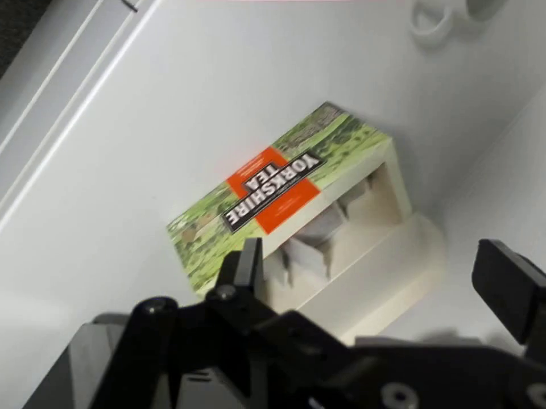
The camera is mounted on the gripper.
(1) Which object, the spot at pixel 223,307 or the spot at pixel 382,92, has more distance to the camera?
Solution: The spot at pixel 382,92.
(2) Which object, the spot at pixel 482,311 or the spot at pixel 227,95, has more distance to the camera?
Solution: The spot at pixel 482,311.
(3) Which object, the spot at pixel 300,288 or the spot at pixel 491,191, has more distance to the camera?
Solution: The spot at pixel 491,191.
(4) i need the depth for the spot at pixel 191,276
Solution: Approximately 15.7 inches.
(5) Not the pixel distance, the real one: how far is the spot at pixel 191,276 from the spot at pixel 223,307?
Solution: Approximately 11.7 inches.
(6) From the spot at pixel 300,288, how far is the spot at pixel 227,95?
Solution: Approximately 9.3 inches.
